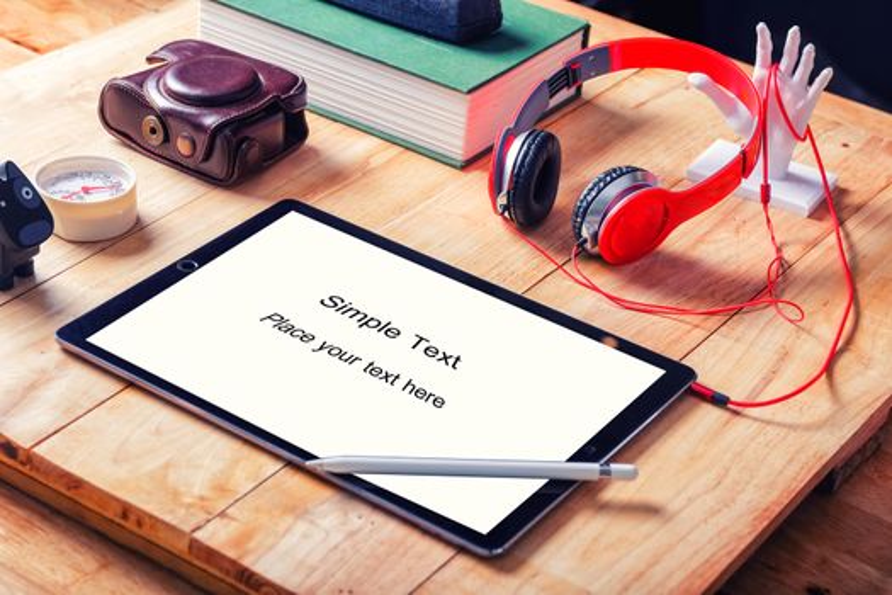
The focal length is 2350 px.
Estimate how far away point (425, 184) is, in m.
1.520
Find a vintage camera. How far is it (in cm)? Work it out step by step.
Pixel: (208, 111)
Endpoints: (99, 101), (304, 119)
Apparent size = sqrt((304 - 99)^2 + (119 - 101)^2) = 206 px
Physical size: about 13.1 cm
Depth = focal length * physical size / apparent size = 2350 * 13.1 / 206 = 149.4 cm
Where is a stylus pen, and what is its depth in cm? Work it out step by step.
Pixel: (476, 466)
Endpoints: (306, 463), (636, 473)
Apparent size = sqrt((636 - 306)^2 + (473 - 463)^2) = 330 px
Physical size: about 17.6 cm
Depth = focal length * physical size / apparent size = 2350 * 17.6 / 330 = 125.3 cm
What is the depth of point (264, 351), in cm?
133.2
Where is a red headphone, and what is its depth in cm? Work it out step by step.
Pixel: (615, 191)
Endpoints: (493, 208), (758, 96)
Apparent size = sqrt((758 - 493)^2 + (208 - 96)^2) = 288 px
Physical size: about 17.8 cm
Depth = focal length * physical size / apparent size = 2350 * 17.8 / 288 = 145.2 cm
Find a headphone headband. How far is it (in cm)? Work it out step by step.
Pixel: (626, 62)
Endpoints: (520, 106), (758, 106)
Apparent size = 758 - 520 = 238 px
Physical size: about 15.8 cm
Depth = focal length * physical size / apparent size = 2350 * 15.8 / 238 = 156.0 cm
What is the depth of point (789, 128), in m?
1.528
